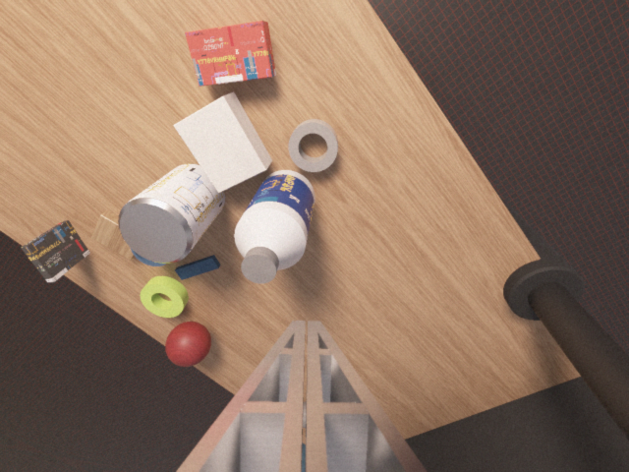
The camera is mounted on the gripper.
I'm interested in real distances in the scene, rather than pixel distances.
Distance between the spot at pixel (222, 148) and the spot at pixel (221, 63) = 0.081 metres
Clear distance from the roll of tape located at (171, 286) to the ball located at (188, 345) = 0.014 metres
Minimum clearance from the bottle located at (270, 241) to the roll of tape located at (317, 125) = 0.013 metres
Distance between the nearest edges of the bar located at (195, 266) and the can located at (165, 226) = 0.058 metres
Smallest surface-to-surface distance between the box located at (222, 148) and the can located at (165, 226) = 0.006 metres
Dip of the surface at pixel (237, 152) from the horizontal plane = 0°
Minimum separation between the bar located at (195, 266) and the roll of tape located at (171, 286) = 0.015 metres
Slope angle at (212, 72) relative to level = 0°
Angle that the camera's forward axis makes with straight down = 30°
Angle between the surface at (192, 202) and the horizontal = 90°
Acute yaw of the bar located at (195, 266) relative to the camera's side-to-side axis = 23°
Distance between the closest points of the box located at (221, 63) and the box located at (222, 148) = 0.011 metres
